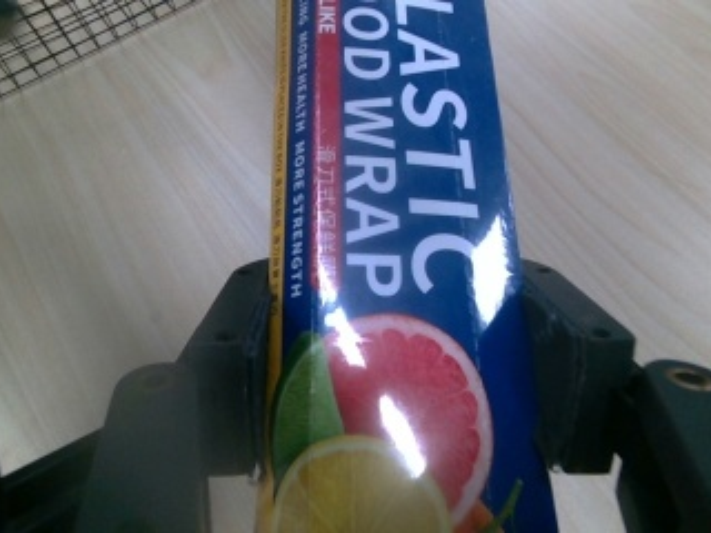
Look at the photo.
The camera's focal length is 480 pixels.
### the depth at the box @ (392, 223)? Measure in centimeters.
7.6 cm

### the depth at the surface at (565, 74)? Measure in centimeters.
27.8 cm

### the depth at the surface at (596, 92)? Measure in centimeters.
27.3 cm

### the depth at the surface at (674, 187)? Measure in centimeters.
24.9 cm

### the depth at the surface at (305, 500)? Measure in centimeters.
6.3 cm

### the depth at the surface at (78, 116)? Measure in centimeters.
27.0 cm

